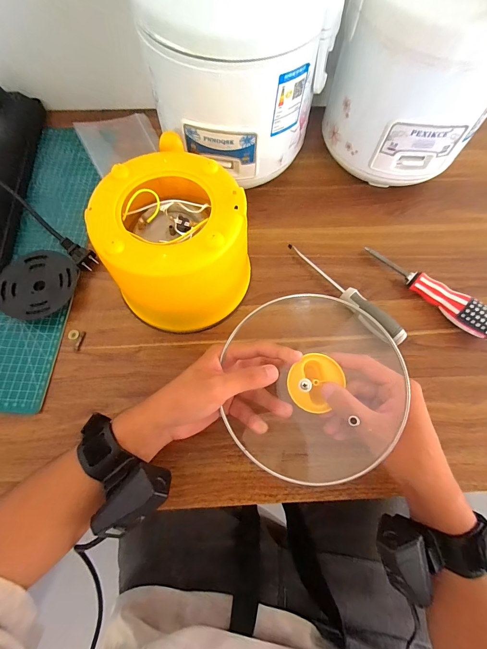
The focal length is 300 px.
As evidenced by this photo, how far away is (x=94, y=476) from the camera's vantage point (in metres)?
0.26

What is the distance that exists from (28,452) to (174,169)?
340mm

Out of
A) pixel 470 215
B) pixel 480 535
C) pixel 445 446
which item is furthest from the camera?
pixel 470 215

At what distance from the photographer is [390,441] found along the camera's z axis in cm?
24.0

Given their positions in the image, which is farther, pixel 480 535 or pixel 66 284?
pixel 66 284

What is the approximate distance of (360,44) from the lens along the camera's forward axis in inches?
13.19

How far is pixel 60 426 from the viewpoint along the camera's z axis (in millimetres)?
333

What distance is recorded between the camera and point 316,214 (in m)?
0.44

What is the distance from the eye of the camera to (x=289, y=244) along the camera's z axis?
1.345 feet

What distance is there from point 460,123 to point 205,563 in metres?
0.64

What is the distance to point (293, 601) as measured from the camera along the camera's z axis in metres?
0.38

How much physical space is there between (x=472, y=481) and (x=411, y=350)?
147 mm

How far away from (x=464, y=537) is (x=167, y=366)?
318mm

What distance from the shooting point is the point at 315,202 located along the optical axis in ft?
1.46

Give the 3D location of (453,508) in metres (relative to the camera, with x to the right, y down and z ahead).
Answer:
(0.169, 0.149, 0.242)

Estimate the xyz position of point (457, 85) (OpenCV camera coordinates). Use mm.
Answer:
(227, -254, 317)

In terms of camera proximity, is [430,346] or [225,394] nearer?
[225,394]

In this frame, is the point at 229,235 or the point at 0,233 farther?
the point at 0,233

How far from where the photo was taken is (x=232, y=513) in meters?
0.49

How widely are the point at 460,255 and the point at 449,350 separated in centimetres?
15.0

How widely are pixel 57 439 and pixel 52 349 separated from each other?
105 millimetres

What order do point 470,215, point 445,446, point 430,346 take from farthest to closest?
1. point 470,215
2. point 430,346
3. point 445,446

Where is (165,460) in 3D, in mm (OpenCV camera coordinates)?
(-81, 142, 312)
